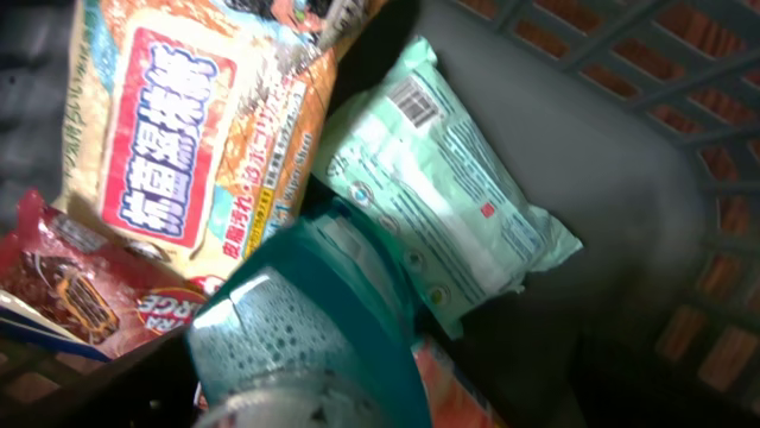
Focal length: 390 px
What is the position of the black barcode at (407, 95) expressed in the camera frame? Axes: x right, y down, z forward. Answer in centimeters.
(1.1, -5.4, 17.4)

Relative to the gripper's fingertips, what are the x, y and z of the pale green packet? Camera axes x right, y down, z forward; units centimeters.
(1.2, -5.8, 7.7)

